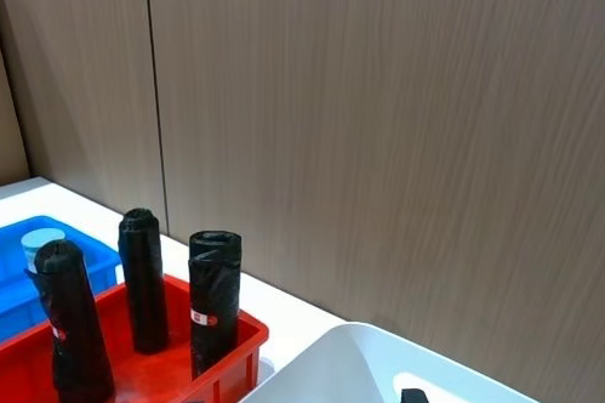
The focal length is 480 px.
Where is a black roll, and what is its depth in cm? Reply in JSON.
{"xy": [215, 250], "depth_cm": 41.3}
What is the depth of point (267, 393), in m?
0.352
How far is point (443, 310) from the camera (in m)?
0.516
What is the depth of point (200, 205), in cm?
69.3
